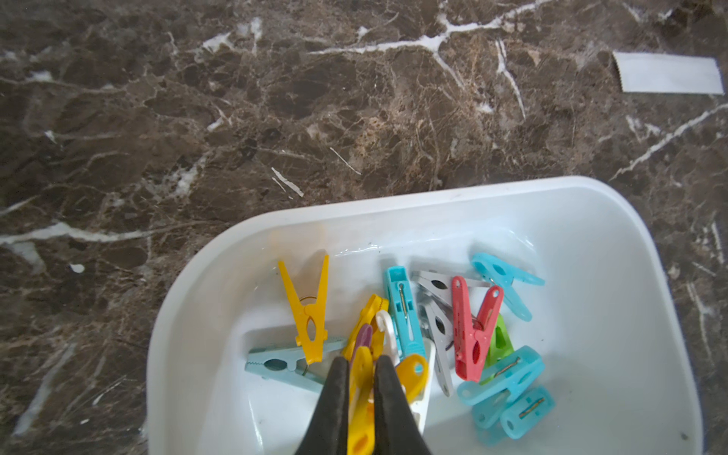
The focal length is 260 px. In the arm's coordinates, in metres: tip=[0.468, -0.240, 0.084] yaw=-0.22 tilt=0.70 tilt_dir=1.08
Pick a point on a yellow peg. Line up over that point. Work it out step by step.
Yellow peg: at (360, 413)
Going straight down, the gripper lands at: (356, 366)
Gap right in the image ≈ 0.000 m
Gap up in the image ≈ -0.013 m
Image right, in the arm's axes = (cos(yaw), sin(yaw)) = (cos(-0.22), sin(-0.22)) = (0.976, -0.218)
Image up, in the arm's axes = (-sin(yaw), cos(yaw)) = (0.218, 0.976)
Move = gap right × image right + gap up × image up = 0.000 × (0.976, -0.218) + (-0.013) × (0.218, 0.976) = (-0.003, -0.013) m
New position = tip + move = (0.468, -0.240) + (-0.003, -0.013) = (0.465, -0.253) m
Length of the move = √((-0.003)² + (-0.013)²) = 0.013 m
Lined up already (within 0.02 m)? 0.013 < 0.02, so yes
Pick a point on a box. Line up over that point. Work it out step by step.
Box: at (393, 202)
Going straight down, the gripper lands at: (356, 366)
Gap right in the image ≈ 0.014 m
Gap up in the image ≈ 0.062 m
Image right, in the arm's axes = (cos(yaw), sin(yaw)) = (cos(-0.22), sin(-0.22)) = (0.976, -0.218)
Image up, in the arm's axes = (-sin(yaw), cos(yaw)) = (0.218, 0.976)
Move = gap right × image right + gap up × image up = 0.014 × (0.976, -0.218) + 0.062 × (0.218, 0.976) = (0.027, 0.057) m
New position = tip + move = (0.468, -0.240) + (0.027, 0.057) = (0.495, -0.183) m
Length of the move = √(0.027² + 0.057²) = 0.063 m
Lined up already (within 0.02 m)? 0.063 ≥ 0.02, so no
